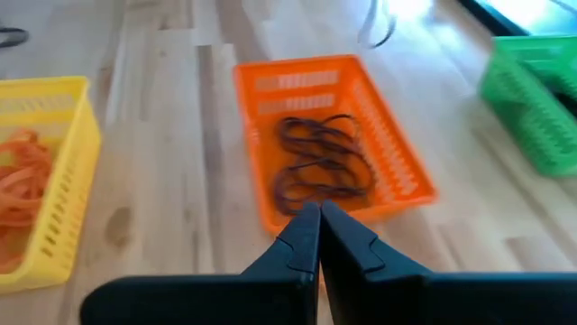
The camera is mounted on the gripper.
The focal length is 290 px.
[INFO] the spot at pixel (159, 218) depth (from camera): 22.2 centimeters
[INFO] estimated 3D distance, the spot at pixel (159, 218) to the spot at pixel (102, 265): 4.7 centimeters
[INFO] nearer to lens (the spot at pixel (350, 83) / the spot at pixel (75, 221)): the spot at pixel (75, 221)
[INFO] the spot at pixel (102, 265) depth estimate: 19.9 centimeters
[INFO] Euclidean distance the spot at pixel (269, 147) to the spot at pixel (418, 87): 19.3 centimeters
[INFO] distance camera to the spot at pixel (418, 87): 33.4 centimeters
